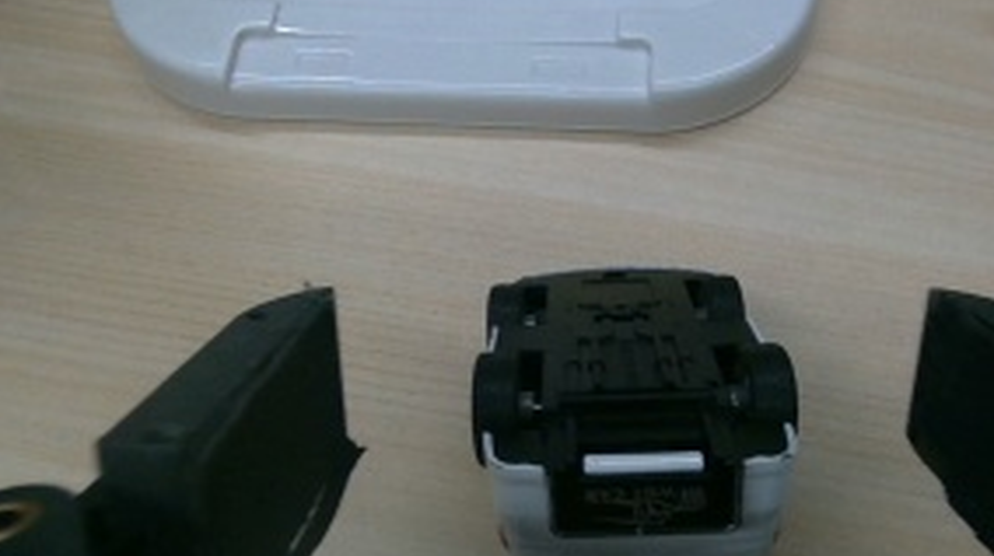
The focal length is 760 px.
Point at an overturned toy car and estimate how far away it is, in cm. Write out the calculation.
Position in the image: (631, 445)
Edges: (474, 449), (796, 449)
Apparent size = 796 - 474 = 322 px
Actual size ≈ 3.4 cm
Depth = focal length * actual size / apparent size = 760 * 3.4 / 322 = 8.0 cm
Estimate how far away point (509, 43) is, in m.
0.170
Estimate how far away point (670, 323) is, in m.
0.095
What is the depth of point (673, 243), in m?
0.161
